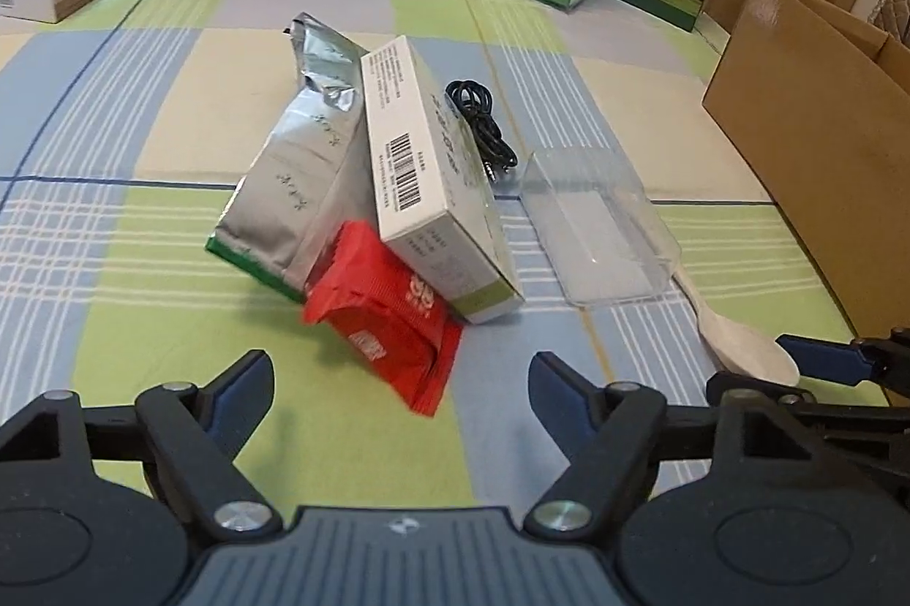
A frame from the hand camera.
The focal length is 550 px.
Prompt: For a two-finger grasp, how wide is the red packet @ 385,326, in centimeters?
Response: 3 centimeters

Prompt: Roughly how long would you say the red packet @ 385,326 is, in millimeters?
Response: 65 millimeters

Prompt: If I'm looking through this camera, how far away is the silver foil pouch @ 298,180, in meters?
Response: 0.20 meters

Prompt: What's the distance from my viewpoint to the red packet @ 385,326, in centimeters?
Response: 19 centimeters

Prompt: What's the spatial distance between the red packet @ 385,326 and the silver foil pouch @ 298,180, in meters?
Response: 0.06 meters

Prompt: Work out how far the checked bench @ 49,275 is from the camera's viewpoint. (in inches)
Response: 8 inches

